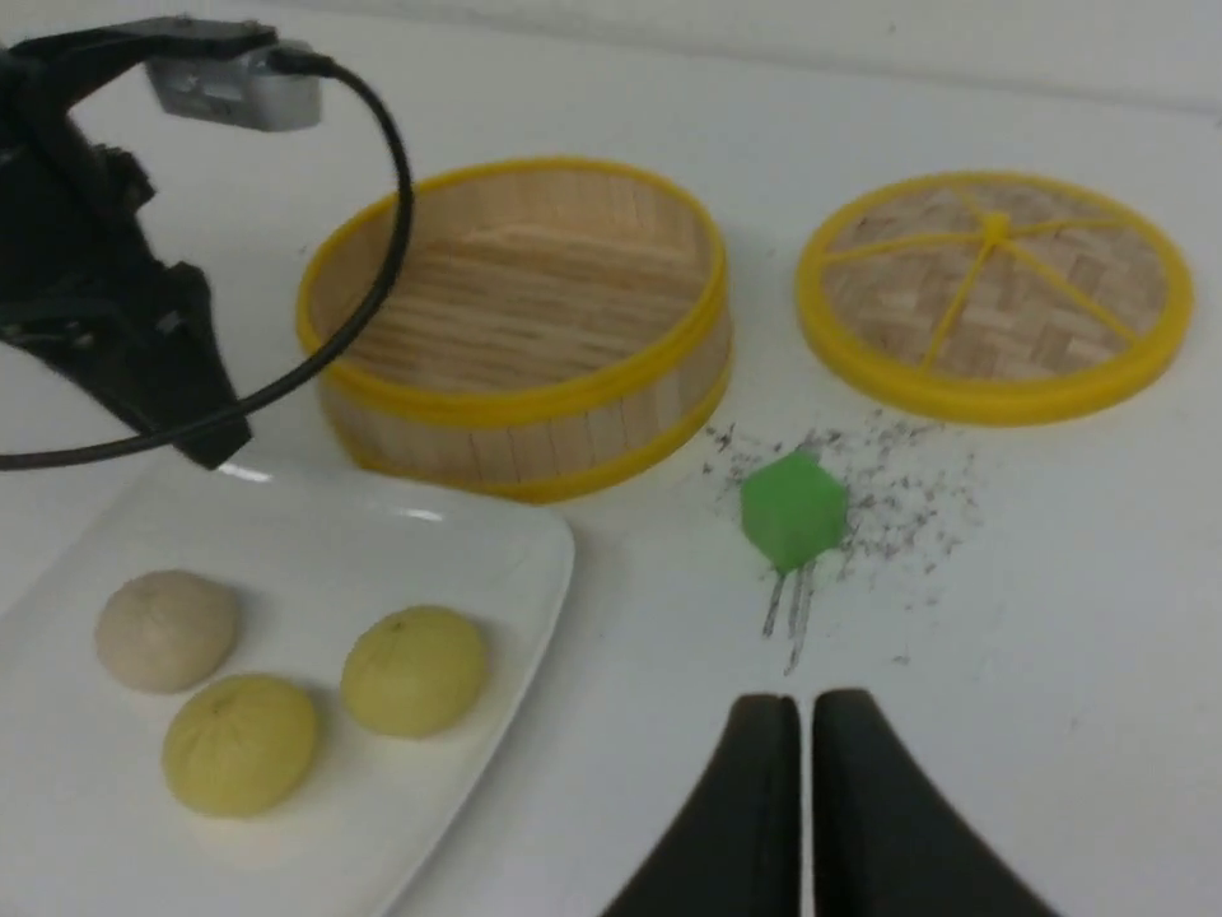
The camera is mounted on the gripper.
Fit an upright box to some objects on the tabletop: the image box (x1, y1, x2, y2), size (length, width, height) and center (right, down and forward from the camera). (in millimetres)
green block: [741, 451, 848, 574], [38, 35, 36], [83, 27, 523] mm

